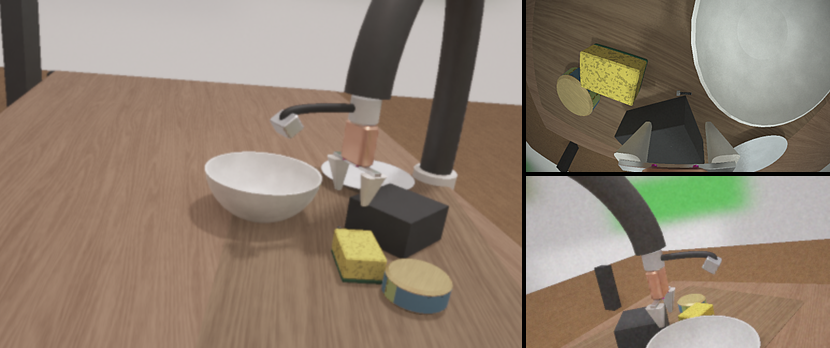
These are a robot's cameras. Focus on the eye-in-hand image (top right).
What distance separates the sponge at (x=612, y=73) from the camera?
14.7 cm
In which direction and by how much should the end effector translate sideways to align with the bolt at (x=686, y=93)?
0.9 cm right
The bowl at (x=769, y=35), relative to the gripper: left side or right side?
right
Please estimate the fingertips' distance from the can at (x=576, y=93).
16.7 cm
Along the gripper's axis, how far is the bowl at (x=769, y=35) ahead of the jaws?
5.8 cm
